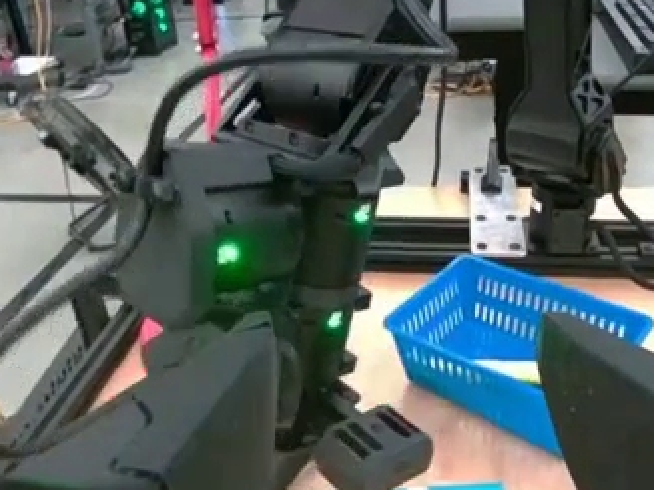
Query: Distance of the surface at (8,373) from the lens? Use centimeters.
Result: 192.3
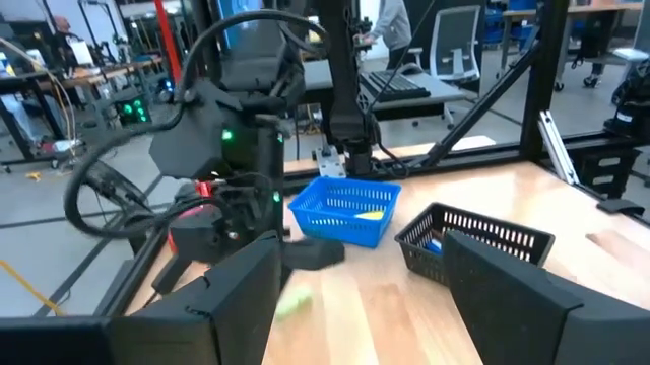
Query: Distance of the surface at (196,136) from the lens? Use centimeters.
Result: 25.3
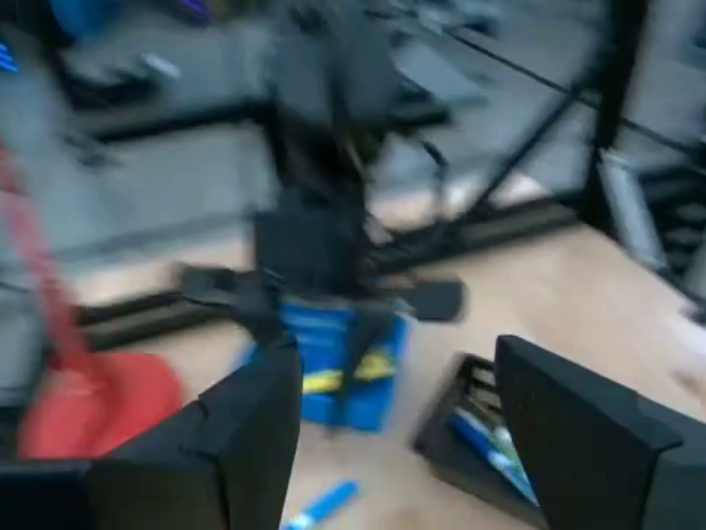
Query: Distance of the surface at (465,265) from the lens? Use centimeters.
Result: 61.9
